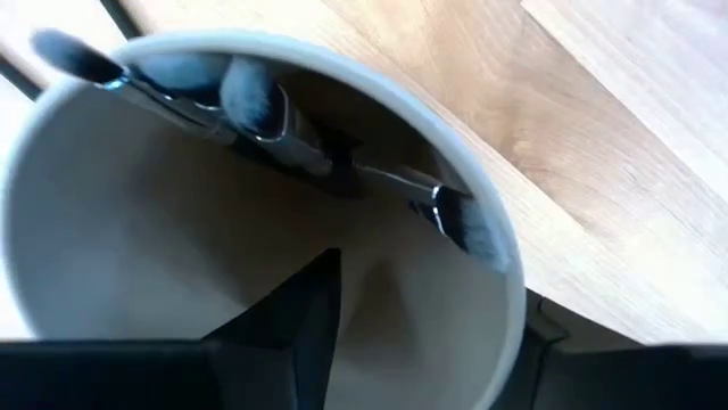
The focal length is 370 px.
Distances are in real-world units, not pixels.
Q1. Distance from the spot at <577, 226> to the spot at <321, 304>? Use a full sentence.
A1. The spot at <321, 304> and the spot at <577, 226> sit about 5.9 in from each other.

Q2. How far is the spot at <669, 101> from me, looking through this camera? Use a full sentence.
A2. The distance from the camera to the spot at <669, 101> is 6.0 in.

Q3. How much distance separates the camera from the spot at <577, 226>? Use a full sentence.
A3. The range from the camera to the spot at <577, 226> is 6.9 in.

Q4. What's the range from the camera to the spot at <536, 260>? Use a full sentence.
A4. As far as I can tell, the spot at <536, 260> is 7.3 in from the camera.

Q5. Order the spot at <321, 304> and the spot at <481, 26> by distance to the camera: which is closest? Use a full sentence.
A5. Of the spot at <321, 304> and the spot at <481, 26>, nearest the camera position is the spot at <321, 304>.

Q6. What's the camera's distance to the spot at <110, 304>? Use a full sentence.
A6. As far as I can tell, the spot at <110, 304> is 3.4 in from the camera.

